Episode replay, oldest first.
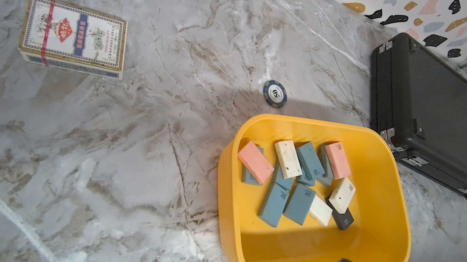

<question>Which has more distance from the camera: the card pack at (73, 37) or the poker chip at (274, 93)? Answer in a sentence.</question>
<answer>When the poker chip at (274, 93) and the card pack at (73, 37) are compared by camera distance, the farther is the poker chip.</answer>
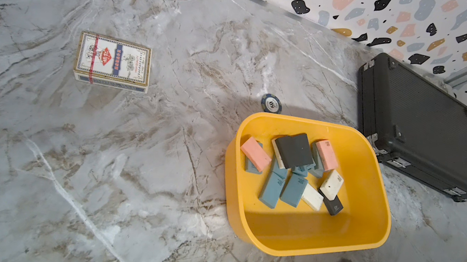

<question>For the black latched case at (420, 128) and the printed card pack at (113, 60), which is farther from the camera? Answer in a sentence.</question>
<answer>Between the printed card pack at (113, 60) and the black latched case at (420, 128), the one that lies farther from the camera is the black latched case.</answer>
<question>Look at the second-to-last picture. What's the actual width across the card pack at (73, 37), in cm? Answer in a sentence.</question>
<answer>To grasp the card pack at (73, 37), the gripper must open about 6.0 cm.</answer>
